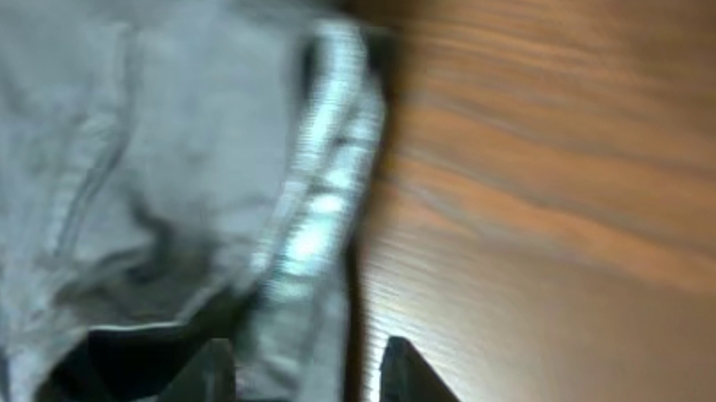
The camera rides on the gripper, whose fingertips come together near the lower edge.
How far does the arm still need to advance before the fingertips are even with the grey cloth near x=155, y=114, in millimeters? Number only. Answer: 172
Check whether the end effector's approach axis comes within 40 mm of the grey cloth near x=155, y=114. (yes/no) Answer: no
